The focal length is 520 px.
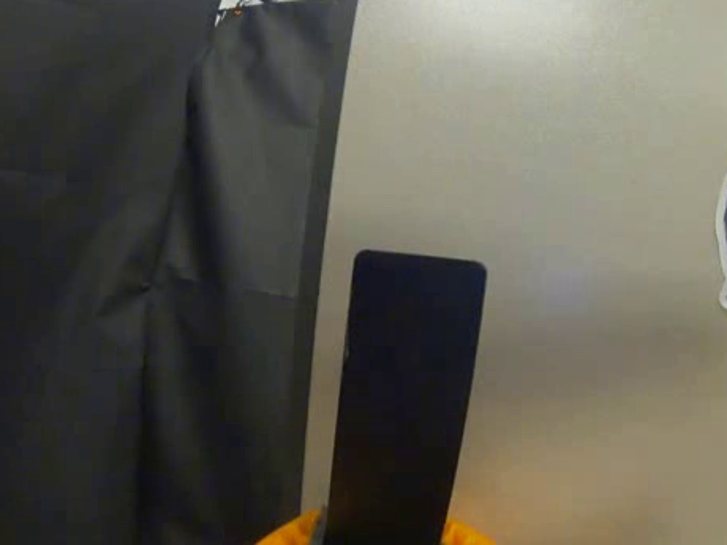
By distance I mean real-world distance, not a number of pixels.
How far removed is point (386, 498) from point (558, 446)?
5.7cm

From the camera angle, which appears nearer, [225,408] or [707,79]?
[707,79]

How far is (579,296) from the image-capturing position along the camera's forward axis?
0.451 feet

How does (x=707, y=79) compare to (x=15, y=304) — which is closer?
(x=707, y=79)

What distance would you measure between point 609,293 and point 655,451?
0.057 m

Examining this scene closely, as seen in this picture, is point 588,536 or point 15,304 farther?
point 15,304

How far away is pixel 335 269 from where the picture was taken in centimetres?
16.1

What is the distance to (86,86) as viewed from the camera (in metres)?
0.679

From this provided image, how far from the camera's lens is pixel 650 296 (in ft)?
0.425

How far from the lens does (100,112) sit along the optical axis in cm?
70.3

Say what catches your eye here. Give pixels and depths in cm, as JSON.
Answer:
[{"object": "grey cabinet door", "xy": [655, 109], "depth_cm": 13.2}, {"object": "black vertical handle", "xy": [402, 424], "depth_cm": 11.8}]

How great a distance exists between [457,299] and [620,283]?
0.180 feet

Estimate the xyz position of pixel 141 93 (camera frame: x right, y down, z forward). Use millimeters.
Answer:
(-378, -349, 758)

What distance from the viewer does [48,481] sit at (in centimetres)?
57.7

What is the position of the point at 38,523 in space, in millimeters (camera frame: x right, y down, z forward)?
(-483, 411, 544)

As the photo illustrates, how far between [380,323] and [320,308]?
0.145 ft

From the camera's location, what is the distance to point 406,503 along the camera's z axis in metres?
0.116

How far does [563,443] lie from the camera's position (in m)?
0.136
